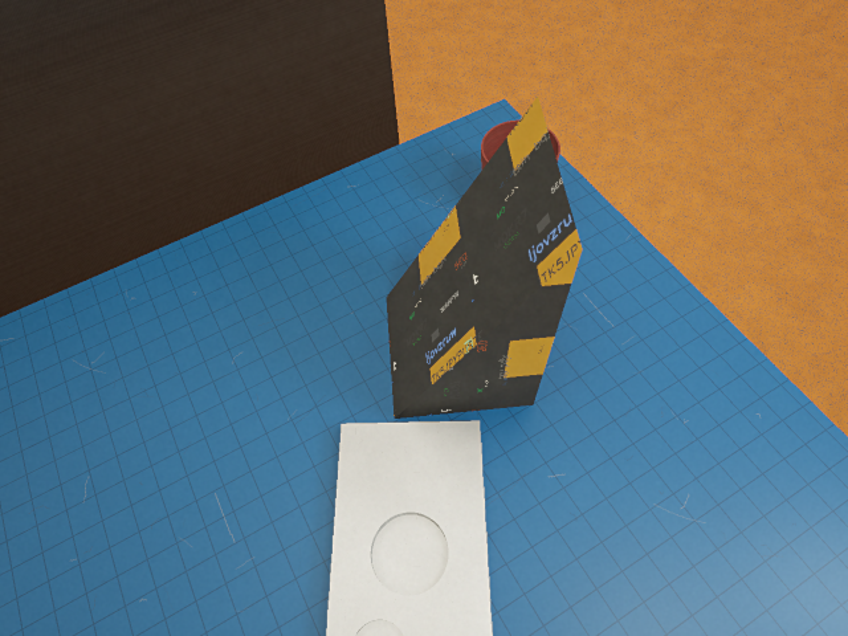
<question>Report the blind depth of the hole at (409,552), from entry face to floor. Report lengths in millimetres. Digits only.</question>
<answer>7</answer>
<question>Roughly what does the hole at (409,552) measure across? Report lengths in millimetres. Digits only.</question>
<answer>48</answer>
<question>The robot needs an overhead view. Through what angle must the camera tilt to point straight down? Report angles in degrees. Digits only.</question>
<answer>31</answer>
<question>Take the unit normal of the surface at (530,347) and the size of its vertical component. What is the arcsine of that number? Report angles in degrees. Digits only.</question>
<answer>0</answer>
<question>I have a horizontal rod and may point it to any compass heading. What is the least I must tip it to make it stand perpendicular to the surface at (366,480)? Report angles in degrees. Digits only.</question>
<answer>90</answer>
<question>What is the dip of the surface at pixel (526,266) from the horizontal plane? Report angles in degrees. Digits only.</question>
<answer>61</answer>
